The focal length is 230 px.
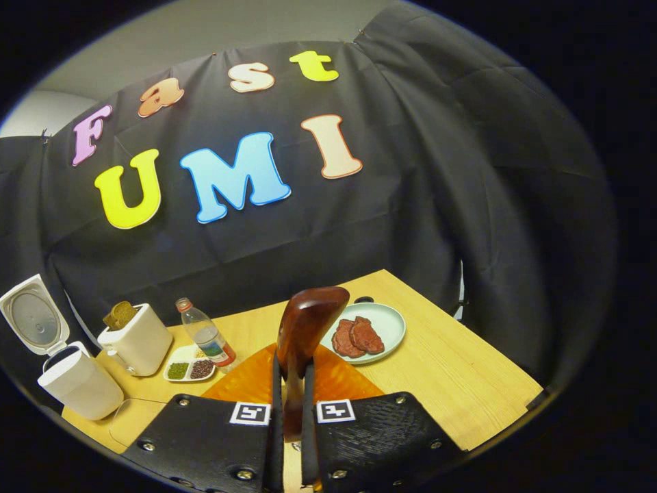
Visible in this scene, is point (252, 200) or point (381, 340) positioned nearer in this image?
point (381, 340)

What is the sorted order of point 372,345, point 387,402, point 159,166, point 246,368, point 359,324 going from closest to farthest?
point 387,402 → point 246,368 → point 372,345 → point 359,324 → point 159,166

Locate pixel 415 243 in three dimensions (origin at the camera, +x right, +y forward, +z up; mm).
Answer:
(330, 782, 14)

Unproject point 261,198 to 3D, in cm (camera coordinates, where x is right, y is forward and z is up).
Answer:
(-21.8, 69.5, 18.4)

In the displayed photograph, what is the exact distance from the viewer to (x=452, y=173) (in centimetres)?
61.3

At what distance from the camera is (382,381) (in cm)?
30.2

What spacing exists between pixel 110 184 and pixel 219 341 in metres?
0.80

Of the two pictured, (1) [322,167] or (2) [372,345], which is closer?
(2) [372,345]

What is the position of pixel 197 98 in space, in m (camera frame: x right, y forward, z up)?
(-0.476, 0.561, 0.680)

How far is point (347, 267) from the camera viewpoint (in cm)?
80.7

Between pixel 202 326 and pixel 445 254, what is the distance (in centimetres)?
77.2

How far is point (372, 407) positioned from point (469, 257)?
71.3 centimetres

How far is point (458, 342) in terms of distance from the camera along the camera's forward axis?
331 mm

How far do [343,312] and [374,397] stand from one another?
446 mm

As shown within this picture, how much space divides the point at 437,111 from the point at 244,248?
0.91m

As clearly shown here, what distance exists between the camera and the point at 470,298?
24.72 inches

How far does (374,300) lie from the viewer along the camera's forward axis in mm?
557

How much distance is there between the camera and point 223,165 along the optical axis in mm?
641

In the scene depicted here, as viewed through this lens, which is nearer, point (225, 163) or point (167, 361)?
point (167, 361)

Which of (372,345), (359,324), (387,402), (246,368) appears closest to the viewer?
(387,402)

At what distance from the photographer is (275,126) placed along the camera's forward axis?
66.9 cm

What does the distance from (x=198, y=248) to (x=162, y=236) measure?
153 mm

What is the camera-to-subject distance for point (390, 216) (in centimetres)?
80.6
